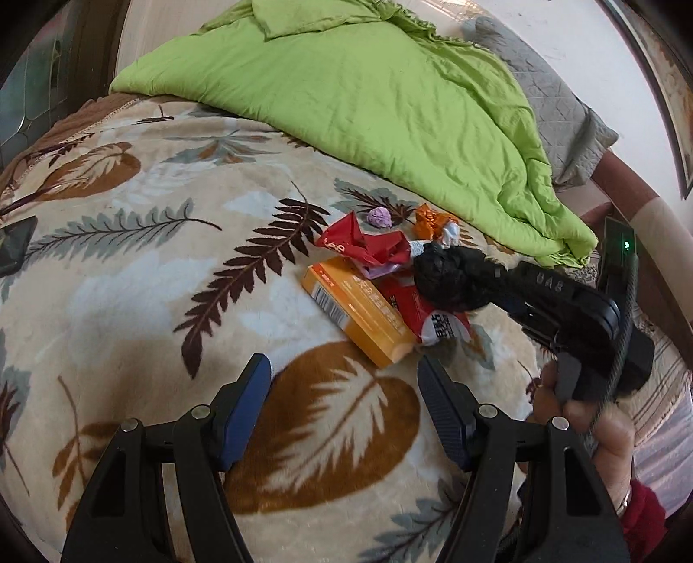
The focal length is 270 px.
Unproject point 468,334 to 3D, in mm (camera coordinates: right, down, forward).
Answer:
(122, 45, 241)

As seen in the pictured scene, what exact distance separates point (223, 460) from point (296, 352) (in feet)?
0.422

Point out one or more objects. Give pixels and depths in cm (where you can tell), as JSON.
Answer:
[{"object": "grey pillow", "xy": [555, 100]}, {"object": "orange box", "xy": [360, 316], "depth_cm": 20.7}, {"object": "dark phone", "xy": [15, 251]}, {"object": "green quilt", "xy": [368, 95], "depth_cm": 40.2}, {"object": "red wrapper", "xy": [364, 247], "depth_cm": 22.1}, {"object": "leaf-patterned blanket", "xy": [143, 277], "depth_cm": 16.2}]

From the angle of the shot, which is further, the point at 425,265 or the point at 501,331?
the point at 501,331

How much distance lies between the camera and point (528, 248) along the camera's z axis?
1.762 ft

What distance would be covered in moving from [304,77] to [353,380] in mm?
478

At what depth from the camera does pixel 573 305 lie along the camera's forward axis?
11.8 centimetres

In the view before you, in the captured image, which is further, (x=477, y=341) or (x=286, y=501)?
(x=477, y=341)

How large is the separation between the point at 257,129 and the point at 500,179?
56.8 centimetres

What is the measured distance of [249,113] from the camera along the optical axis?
36.1 cm

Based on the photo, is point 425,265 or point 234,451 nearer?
point 234,451

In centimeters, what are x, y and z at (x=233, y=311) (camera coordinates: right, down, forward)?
(-8.2, 1.7, 18.4)

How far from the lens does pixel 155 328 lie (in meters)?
0.146

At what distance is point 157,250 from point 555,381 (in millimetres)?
321

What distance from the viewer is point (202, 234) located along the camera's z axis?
0.203 meters

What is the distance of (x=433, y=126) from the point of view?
461mm

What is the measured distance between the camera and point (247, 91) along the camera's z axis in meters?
0.340

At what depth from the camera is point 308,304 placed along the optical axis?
221mm
